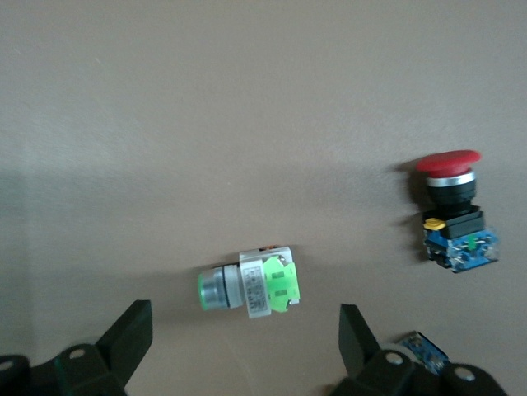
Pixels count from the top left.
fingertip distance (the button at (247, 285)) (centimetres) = 3.5
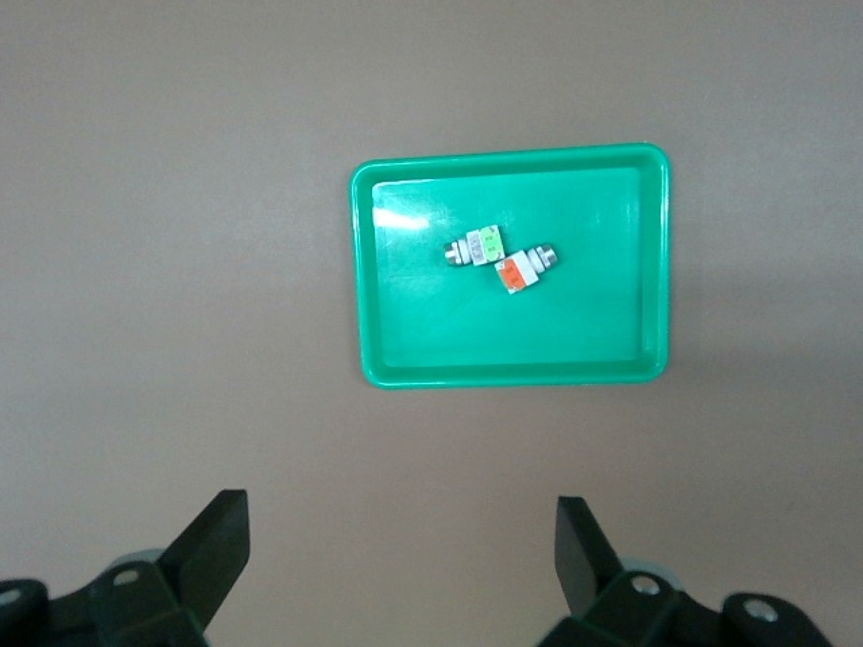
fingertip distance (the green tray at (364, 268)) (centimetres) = 44.3
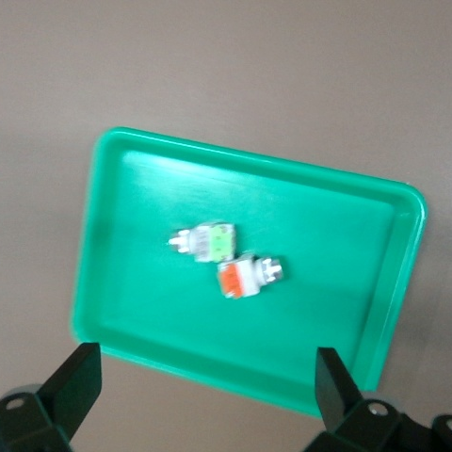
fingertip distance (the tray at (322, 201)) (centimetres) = 24.8
